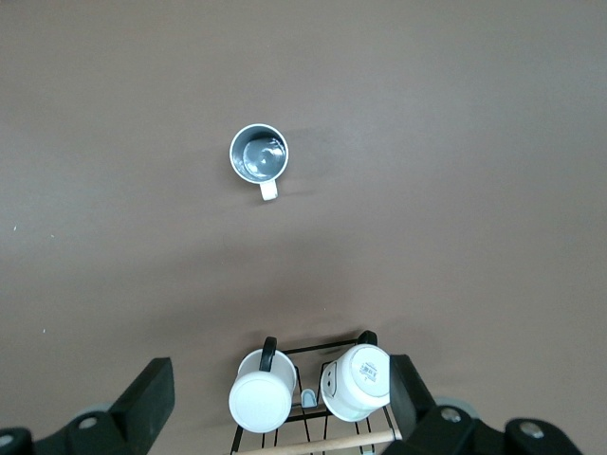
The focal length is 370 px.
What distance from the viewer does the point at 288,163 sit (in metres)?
0.607

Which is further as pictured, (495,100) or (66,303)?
(66,303)

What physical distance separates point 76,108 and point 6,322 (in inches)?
15.57

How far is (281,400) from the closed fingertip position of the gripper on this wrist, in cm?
39.3

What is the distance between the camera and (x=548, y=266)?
0.631 meters

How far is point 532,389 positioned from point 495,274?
23.2 centimetres

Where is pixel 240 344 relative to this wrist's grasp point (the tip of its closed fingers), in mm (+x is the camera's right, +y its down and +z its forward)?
(-105, 145, 485)

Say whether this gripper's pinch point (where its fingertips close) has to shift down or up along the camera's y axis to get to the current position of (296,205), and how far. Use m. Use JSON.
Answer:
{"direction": "up", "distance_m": 0.099}

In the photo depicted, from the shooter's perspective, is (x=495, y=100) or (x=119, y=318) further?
(x=119, y=318)

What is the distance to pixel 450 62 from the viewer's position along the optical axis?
1.920 ft

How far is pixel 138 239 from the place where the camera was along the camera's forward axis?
62.2cm

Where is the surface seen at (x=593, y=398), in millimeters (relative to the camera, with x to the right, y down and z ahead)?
(525, 310, 665)

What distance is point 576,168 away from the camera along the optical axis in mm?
609

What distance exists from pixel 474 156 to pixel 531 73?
15.8 cm

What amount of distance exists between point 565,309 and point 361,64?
55.1 centimetres

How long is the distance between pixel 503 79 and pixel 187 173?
1.765 feet

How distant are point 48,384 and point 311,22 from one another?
2.539 feet

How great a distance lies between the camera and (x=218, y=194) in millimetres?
612

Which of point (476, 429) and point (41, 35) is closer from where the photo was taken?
point (476, 429)

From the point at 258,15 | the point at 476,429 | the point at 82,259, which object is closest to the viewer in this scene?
the point at 476,429

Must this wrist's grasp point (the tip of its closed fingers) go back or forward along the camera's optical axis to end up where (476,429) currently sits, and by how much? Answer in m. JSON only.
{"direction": "back", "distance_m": 0.063}

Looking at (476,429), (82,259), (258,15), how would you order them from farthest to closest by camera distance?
(82,259) > (258,15) > (476,429)

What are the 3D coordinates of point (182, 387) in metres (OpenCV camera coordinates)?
(-0.223, 0.286, 0.658)

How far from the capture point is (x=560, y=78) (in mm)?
589

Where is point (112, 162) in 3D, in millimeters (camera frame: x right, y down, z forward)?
(-320, -110, 604)

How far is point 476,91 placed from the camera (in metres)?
0.592

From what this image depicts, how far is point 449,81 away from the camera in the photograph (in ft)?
1.933
